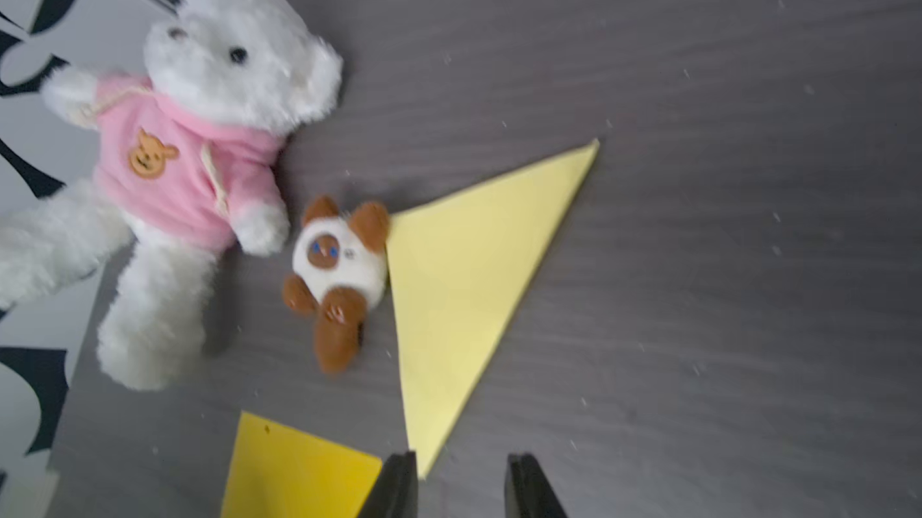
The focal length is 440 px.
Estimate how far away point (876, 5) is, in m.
0.20
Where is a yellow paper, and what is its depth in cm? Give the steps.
Position in the image: (467, 245)
Opposite edges: (387, 246), (513, 311)
Apparent span = sqrt((513 - 387)**2 + (311 - 246)**2) = 142 px
Physical span ~ 9.0 cm
Distance = focal length * physical span / apparent span = 440 * 9.0 / 142 = 27.9 cm
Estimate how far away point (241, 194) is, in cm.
34.7
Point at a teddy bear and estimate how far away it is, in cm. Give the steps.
Position in the image: (195, 126)
Opposite edges: (40, 93), (283, 242)
Apparent span = sqrt((283 - 40)**2 + (242 - 93)**2) = 285 px
Physical span ~ 22.6 cm
Distance = focal length * physical span / apparent span = 440 * 22.6 / 285 = 34.9 cm
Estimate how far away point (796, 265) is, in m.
0.19
